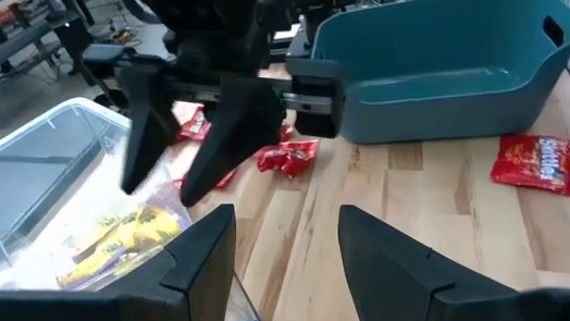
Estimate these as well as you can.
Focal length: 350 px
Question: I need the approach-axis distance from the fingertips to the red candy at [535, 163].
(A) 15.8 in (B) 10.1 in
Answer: (B) 10.1 in

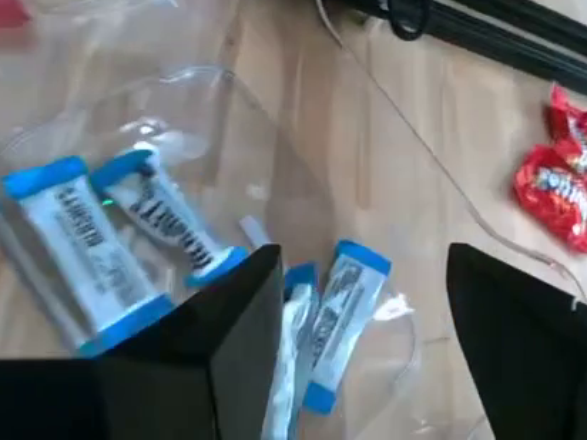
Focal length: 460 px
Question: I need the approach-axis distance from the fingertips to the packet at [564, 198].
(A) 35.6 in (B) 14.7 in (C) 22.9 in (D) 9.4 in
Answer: (D) 9.4 in

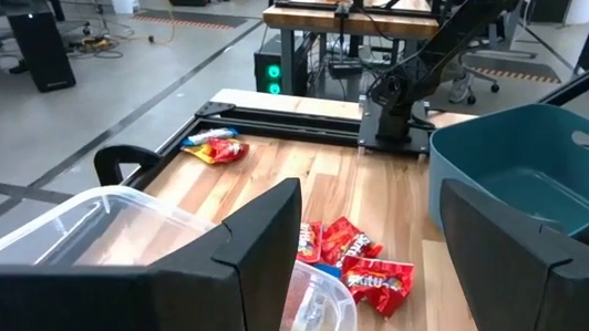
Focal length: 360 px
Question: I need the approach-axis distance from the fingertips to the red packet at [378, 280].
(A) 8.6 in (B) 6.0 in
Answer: (A) 8.6 in

